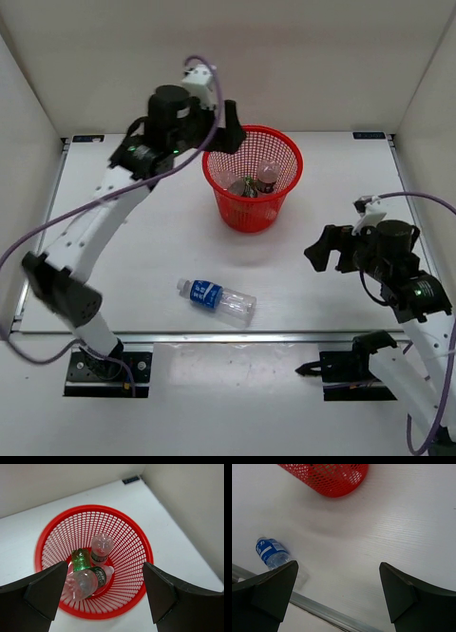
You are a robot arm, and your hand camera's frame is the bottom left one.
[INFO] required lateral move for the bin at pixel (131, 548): right
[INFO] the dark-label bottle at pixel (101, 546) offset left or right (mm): 16 left
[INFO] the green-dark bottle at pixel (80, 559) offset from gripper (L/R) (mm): 86 left
